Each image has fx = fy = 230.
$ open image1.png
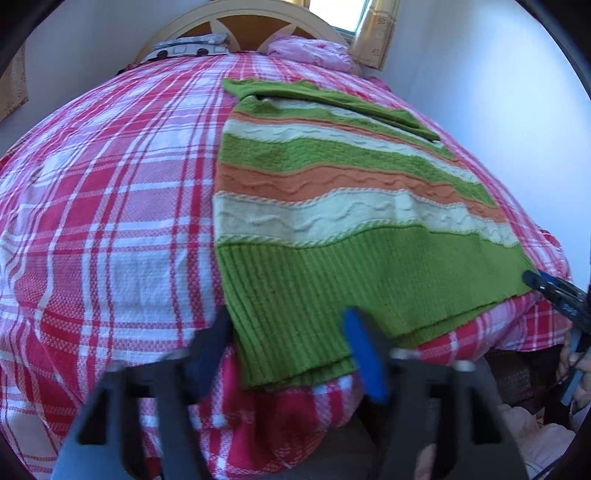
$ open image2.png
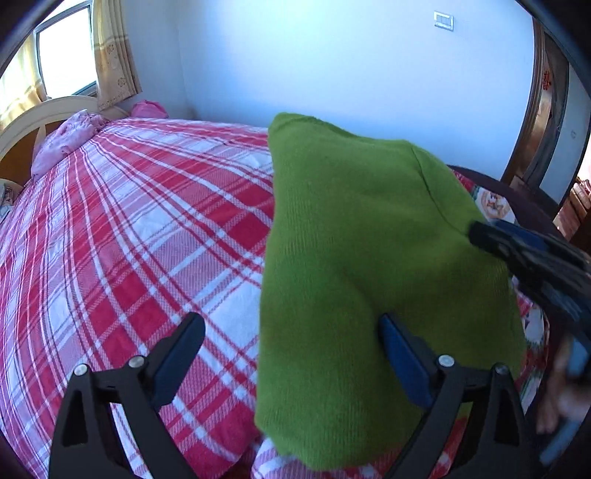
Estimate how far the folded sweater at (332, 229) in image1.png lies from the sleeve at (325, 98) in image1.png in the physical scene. 29.6 cm
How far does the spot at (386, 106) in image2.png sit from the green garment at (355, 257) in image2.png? 104.1 cm
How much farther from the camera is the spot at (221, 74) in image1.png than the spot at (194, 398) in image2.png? 28.5 cm
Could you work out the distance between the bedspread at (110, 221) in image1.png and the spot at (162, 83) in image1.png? 44.7 cm
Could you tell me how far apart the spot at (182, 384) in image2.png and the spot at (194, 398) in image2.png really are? 1.2 cm
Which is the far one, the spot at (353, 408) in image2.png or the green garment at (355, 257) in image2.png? The green garment at (355, 257) in image2.png
